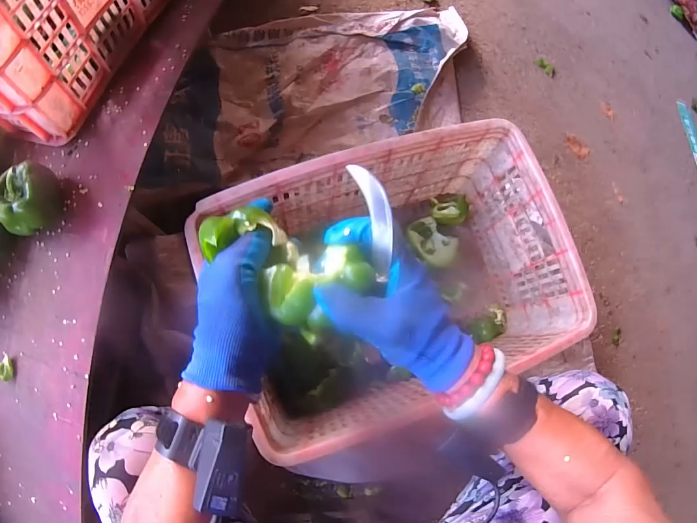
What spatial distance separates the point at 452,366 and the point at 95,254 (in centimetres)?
39.9

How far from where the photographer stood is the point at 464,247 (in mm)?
775

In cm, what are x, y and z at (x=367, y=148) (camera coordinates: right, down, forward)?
(2.5, -15.3, 53.0)

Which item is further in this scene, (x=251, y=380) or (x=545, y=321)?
(x=545, y=321)

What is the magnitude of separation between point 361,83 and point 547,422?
81.0 cm

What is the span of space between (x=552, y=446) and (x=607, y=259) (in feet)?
2.61

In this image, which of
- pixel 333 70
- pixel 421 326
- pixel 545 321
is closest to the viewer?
pixel 421 326

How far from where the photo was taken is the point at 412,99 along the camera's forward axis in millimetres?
878

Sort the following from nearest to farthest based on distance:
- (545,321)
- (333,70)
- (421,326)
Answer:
(421,326), (545,321), (333,70)

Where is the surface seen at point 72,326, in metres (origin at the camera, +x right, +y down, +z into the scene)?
(-0.319, 0.066, 0.381)

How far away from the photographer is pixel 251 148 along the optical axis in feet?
2.62

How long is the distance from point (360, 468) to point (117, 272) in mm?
586

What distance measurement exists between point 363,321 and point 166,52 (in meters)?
0.47

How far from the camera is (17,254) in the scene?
15.45 inches

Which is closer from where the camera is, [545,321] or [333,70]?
[545,321]

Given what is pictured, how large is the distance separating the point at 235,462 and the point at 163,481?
0.07 m

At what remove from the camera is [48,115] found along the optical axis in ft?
1.21

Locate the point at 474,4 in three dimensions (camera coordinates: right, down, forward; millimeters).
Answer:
(379, -803, 1009)

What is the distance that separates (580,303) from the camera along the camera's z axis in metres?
0.53

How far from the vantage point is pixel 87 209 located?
413mm

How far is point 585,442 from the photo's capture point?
0.863 ft

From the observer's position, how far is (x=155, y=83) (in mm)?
456
